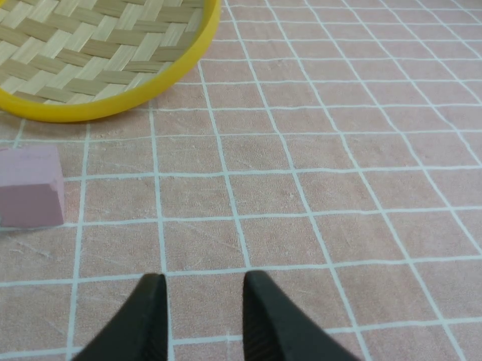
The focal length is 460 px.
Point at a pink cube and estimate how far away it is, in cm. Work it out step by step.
Pixel: (27, 181)
Endpoints: (25, 147), (30, 227)
Span in pixels = sqrt((30 - 25)^2 + (227 - 147)^2) = 80 px
Actual span ≈ 4.7 cm
Distance from the camera = focal length * actual span / span in pixels = 460 * 4.7 / 80 = 27.0 cm
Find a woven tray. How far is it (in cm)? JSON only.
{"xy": [74, 51], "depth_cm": 39.0}
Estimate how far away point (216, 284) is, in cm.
24.7
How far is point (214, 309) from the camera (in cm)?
23.6
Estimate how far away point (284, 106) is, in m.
0.369
